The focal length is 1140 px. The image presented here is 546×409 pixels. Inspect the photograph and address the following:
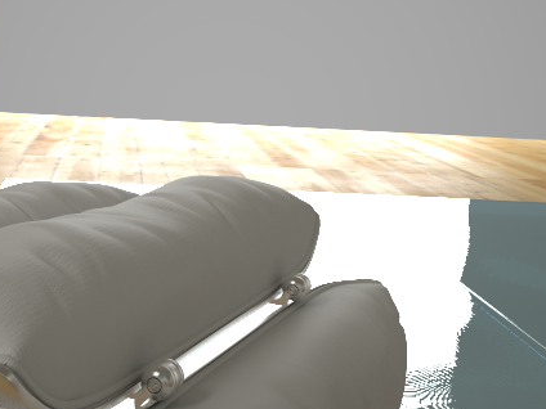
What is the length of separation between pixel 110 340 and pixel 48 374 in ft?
0.24

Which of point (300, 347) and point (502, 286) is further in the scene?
point (502, 286)

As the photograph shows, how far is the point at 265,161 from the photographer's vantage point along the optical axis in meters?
4.65

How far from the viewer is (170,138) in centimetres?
536

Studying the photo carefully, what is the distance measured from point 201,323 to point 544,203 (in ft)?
10.8

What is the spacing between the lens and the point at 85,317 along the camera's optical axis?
619 mm

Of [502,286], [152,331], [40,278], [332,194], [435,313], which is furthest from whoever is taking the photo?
[332,194]

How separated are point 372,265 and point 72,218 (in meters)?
1.97

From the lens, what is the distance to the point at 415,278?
2.55 m

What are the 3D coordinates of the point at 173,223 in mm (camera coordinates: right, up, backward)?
(-69, -13, -795)

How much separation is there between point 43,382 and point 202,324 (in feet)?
0.73

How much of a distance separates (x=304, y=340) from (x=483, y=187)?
351 cm

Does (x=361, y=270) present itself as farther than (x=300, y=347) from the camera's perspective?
Yes

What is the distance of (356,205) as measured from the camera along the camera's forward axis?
360 centimetres

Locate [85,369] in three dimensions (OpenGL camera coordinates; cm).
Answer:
(-10, -9, -61)

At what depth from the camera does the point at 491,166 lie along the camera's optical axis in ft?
16.4

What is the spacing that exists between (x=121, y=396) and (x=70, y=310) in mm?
72

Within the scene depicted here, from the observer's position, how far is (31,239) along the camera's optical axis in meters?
0.65

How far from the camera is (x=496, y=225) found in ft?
11.1

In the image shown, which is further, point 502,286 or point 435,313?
point 502,286

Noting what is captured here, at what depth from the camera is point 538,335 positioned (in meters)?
2.13

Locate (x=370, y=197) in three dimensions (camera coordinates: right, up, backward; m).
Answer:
(0.32, 0.03, -3.79)

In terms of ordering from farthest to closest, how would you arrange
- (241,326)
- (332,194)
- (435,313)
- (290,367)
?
(332,194) → (435,313) → (241,326) → (290,367)
